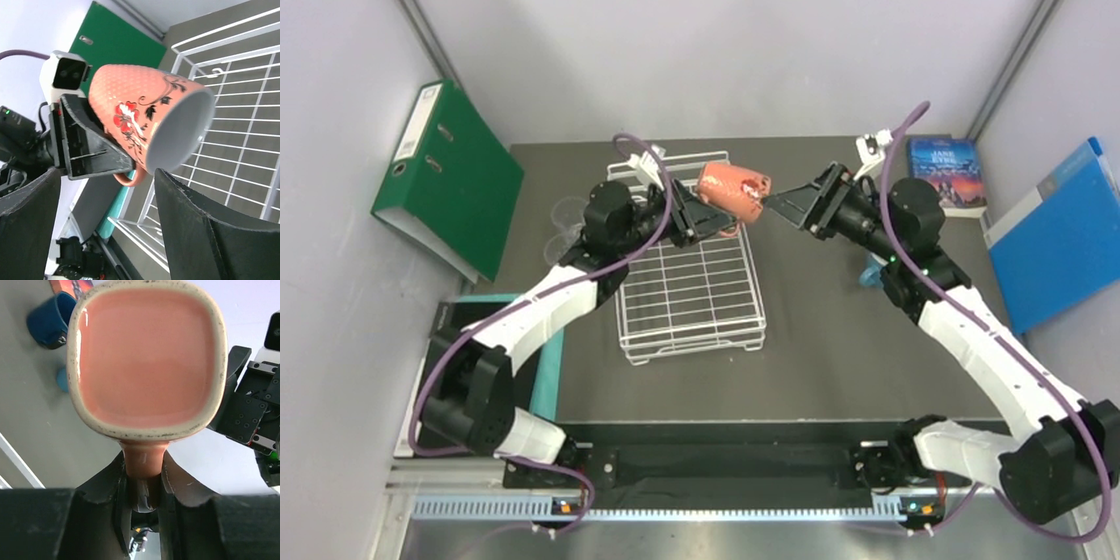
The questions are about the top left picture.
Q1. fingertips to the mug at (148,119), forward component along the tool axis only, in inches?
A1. 1.2

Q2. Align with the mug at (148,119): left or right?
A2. right

